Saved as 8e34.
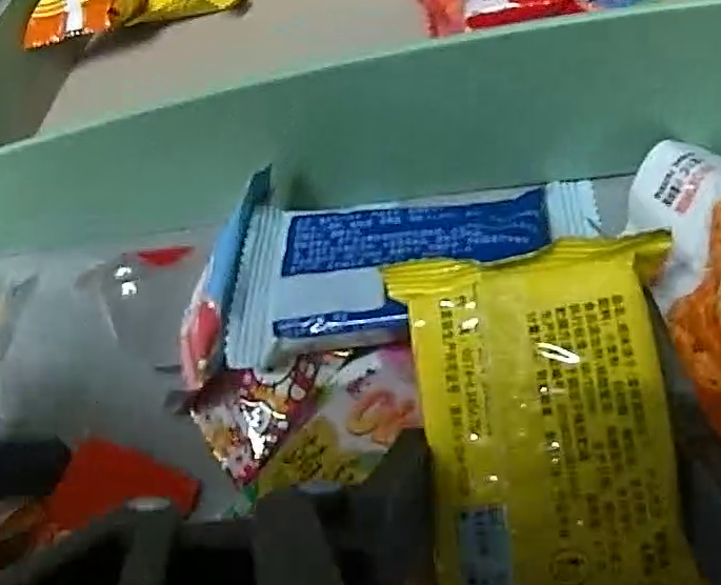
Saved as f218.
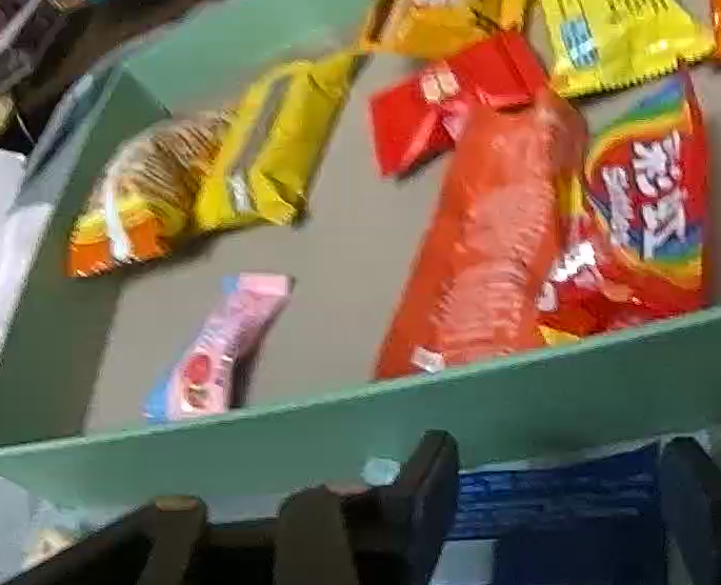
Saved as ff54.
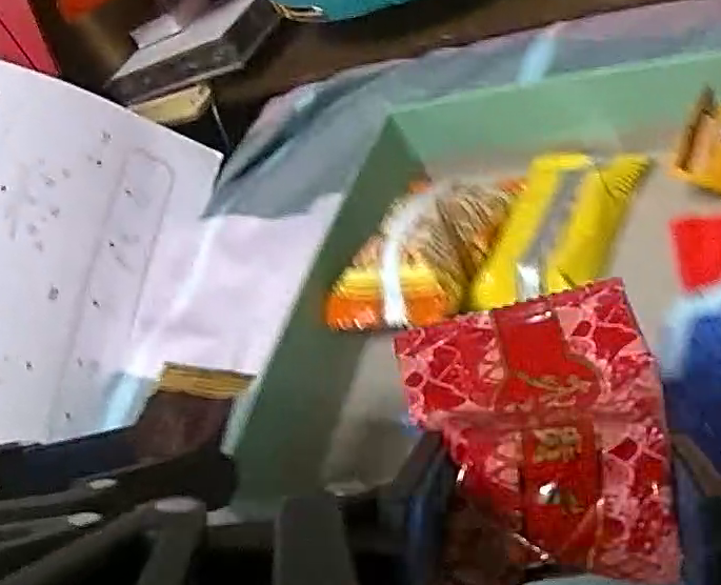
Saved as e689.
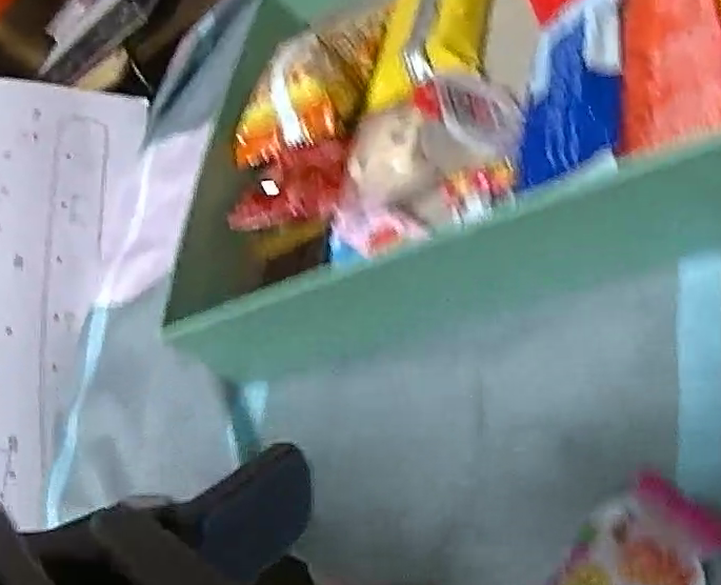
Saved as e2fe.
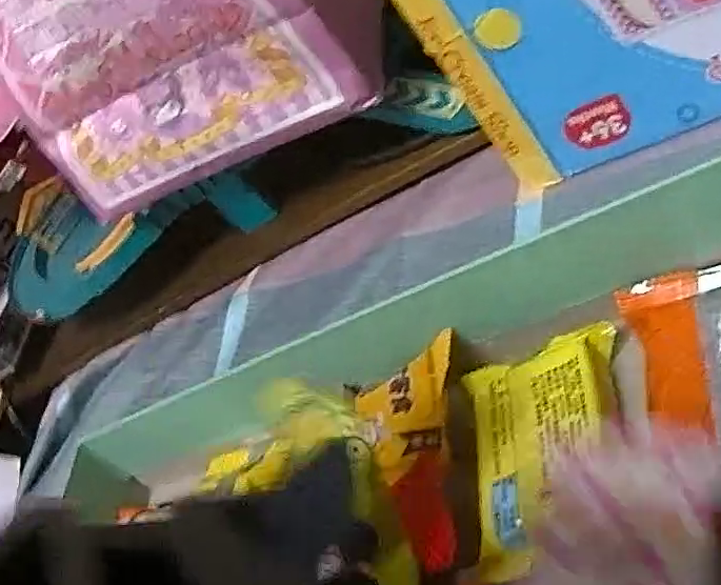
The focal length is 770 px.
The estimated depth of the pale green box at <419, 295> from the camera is 11.8 inches.
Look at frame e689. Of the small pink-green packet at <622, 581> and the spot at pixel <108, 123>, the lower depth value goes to the small pink-green packet at <622, 581>.
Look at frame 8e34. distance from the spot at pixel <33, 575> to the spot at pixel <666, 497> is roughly 3.8 inches
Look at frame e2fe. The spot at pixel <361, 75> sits 15.0 inches from the camera.
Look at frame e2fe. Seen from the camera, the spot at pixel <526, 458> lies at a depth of 10.1 inches.
